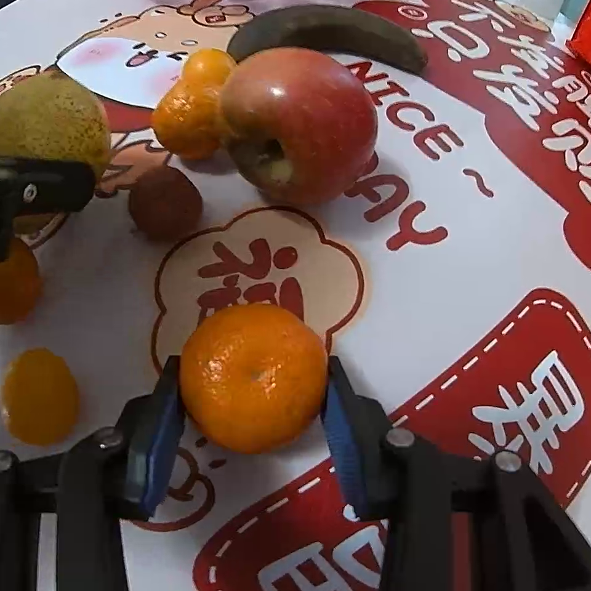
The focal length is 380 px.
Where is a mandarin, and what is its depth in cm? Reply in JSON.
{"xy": [252, 367], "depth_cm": 9.5}
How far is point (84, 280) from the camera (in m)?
0.156
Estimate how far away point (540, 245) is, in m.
0.153
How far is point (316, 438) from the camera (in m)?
0.124
